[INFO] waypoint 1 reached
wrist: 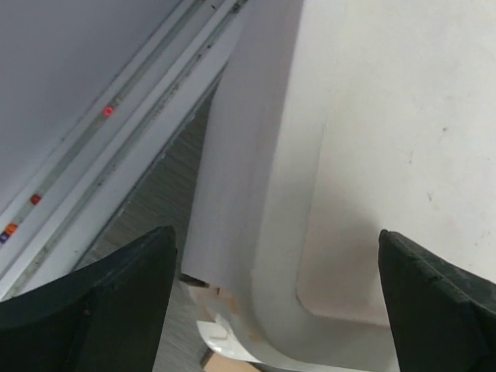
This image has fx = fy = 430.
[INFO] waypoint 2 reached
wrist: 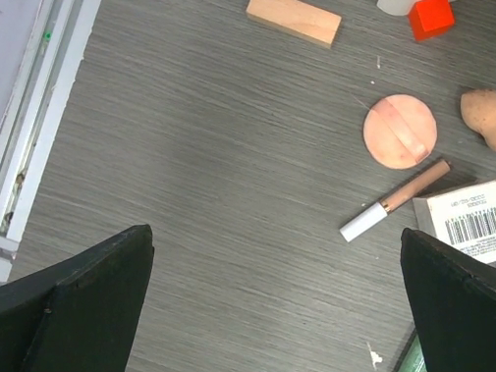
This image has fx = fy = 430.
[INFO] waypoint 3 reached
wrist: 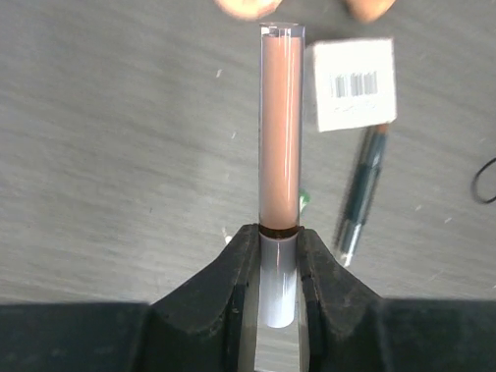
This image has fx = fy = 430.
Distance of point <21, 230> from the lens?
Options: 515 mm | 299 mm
299 mm
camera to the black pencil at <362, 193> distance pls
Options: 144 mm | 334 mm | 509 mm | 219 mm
334 mm
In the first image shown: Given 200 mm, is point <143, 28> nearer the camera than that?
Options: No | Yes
No
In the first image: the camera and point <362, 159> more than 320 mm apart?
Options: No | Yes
No
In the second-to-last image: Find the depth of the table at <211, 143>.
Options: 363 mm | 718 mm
363 mm
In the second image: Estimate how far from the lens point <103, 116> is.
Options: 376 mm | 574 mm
376 mm
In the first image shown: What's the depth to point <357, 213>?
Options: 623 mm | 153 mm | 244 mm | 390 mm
153 mm
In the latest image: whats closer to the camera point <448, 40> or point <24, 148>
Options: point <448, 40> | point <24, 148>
point <24, 148>
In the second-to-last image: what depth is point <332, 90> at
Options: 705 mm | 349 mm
349 mm
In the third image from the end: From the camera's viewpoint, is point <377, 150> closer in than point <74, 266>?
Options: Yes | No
Yes
